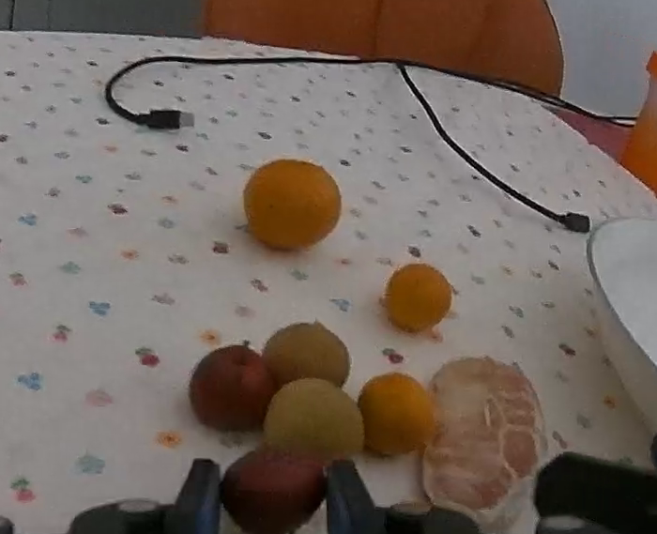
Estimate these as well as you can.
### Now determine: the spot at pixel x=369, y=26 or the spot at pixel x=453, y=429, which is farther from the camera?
the spot at pixel x=369, y=26

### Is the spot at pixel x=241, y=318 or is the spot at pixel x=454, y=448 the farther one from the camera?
the spot at pixel x=241, y=318

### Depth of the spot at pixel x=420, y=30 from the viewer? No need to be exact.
0.81 m

